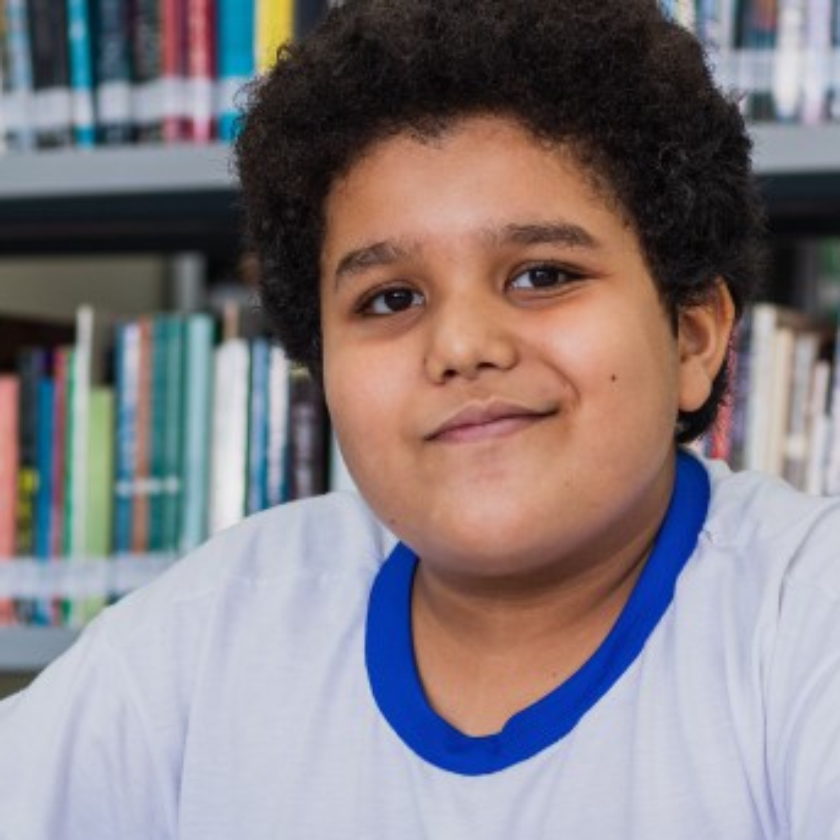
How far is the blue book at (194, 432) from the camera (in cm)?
214.5
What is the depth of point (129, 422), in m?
2.164
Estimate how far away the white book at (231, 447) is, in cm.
213.3
